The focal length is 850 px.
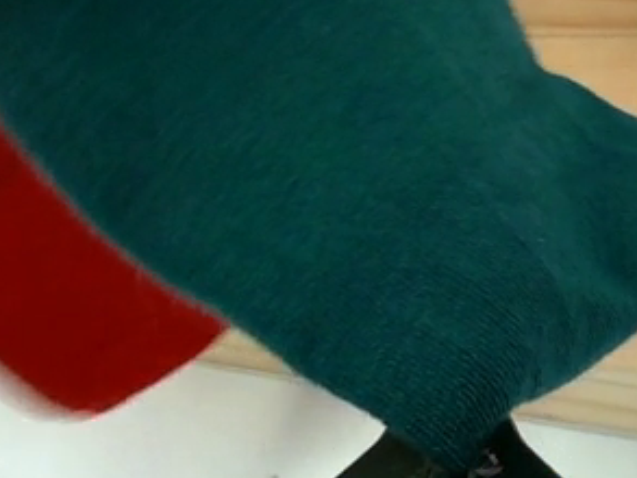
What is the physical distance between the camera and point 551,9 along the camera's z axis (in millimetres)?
436

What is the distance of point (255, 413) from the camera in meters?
0.373

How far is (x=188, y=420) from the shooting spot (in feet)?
1.261

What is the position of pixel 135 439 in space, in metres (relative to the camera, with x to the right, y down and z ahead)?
(-0.080, 0.090, 0.389)

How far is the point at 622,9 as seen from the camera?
1.369 ft

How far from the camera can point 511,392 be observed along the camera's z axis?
0.336 feet

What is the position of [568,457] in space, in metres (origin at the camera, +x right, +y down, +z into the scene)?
(0.093, 0.081, 0.303)

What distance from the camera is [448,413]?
98mm

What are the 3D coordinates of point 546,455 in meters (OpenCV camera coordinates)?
(0.085, 0.081, 0.307)

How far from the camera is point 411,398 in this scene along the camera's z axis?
3.80 inches

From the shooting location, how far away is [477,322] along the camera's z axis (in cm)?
9.9

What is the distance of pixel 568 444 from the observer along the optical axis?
0.306 m
